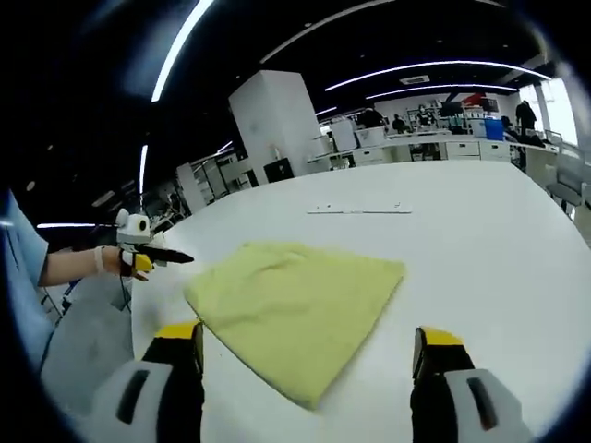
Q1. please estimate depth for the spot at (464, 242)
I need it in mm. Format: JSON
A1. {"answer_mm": 232}

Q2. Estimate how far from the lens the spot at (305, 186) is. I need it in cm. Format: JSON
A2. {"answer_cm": 92.5}

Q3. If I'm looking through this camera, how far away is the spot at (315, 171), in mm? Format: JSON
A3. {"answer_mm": 3039}

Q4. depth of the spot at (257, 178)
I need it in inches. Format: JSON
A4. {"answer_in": 132.9}

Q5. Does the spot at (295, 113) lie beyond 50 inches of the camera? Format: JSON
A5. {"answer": true}

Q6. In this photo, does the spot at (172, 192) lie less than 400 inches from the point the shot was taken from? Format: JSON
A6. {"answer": true}

